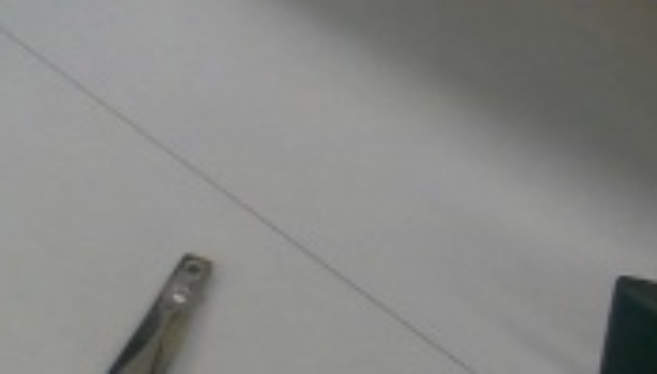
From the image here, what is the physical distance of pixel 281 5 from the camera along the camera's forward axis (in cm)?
27.2

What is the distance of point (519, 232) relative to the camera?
225mm

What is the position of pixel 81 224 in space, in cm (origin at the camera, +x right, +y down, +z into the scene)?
(-6.9, 1.0, 22.2)

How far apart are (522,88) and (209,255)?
0.344ft

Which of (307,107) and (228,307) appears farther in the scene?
(307,107)

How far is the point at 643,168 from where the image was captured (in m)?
0.24

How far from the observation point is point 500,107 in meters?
0.25

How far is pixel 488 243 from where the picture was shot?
0.732 ft

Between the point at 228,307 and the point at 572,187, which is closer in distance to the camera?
the point at 228,307

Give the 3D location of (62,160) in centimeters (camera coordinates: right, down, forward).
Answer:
(-7.8, -0.8, 23.5)

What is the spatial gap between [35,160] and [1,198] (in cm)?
1.5

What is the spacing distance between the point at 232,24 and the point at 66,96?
58 mm

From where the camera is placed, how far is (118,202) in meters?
0.23

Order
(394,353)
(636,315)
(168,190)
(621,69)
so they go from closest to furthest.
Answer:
(636,315)
(394,353)
(168,190)
(621,69)

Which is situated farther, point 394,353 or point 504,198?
point 504,198

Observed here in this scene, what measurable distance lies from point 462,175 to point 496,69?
40mm

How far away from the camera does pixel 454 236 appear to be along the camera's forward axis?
224mm

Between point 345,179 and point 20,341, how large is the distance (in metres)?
0.10

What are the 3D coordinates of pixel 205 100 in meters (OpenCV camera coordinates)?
(-0.038, -0.026, 0.249)

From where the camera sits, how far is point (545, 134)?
0.24m

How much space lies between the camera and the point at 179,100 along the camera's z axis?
24.9 centimetres

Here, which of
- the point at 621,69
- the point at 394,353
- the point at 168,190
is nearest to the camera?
the point at 394,353
